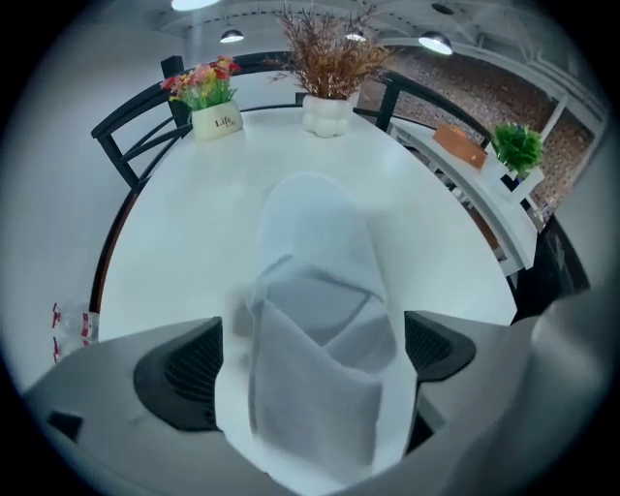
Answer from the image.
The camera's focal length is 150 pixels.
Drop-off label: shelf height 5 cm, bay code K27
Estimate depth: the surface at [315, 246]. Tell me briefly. Looks like 11.5 cm.
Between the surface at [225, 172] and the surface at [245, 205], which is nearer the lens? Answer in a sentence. The surface at [245, 205] is closest.
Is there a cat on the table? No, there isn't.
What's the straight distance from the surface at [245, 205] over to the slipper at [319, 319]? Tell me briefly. approx 14.9 cm
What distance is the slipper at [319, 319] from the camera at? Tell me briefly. Close to 9.6 cm.
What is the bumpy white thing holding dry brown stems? It is a vase.
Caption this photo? A robot gripper hovers over a pale slipper-like item on a white table with potted plants.
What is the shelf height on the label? 5 cm
